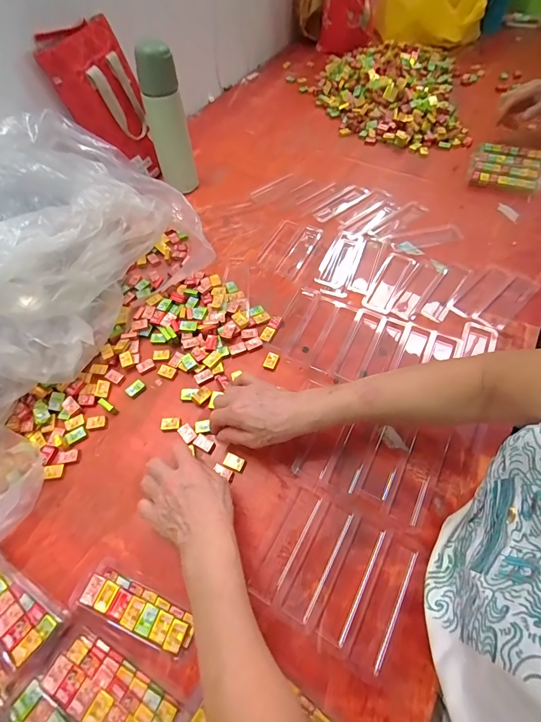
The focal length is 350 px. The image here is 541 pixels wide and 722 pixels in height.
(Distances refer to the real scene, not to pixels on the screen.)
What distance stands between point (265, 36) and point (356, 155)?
65.9 centimetres

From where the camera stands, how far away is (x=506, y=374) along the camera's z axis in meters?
0.341

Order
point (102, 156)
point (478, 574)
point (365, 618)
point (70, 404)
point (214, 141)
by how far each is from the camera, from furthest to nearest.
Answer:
1. point (214, 141)
2. point (102, 156)
3. point (70, 404)
4. point (365, 618)
5. point (478, 574)

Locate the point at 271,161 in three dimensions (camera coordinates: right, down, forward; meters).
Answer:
(0.003, -0.470, 0.815)

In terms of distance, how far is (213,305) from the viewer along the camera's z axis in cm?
57.1

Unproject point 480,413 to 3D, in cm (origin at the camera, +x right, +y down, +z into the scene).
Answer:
(21.6, 5.4, 35.5)

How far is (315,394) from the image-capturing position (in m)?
0.416

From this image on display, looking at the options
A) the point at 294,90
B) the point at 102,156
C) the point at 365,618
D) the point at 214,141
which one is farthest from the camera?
the point at 294,90

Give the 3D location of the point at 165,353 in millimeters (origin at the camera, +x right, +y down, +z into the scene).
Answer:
(-164, -12, 537)

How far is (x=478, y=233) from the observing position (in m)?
0.637

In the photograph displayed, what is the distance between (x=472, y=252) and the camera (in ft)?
2.004

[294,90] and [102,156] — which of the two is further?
[294,90]

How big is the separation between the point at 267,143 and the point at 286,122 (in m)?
0.099

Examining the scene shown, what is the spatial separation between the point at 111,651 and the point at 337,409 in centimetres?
33.6

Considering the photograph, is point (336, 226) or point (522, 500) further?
point (336, 226)

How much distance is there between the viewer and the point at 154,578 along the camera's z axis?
38.4cm

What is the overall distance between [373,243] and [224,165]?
0.406 metres

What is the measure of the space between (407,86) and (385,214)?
381 millimetres

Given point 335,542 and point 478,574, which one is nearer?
point 478,574

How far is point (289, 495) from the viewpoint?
0.425 metres

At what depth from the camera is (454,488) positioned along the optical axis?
423mm

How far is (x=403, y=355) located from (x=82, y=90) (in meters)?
0.709

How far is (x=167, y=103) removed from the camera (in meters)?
0.604
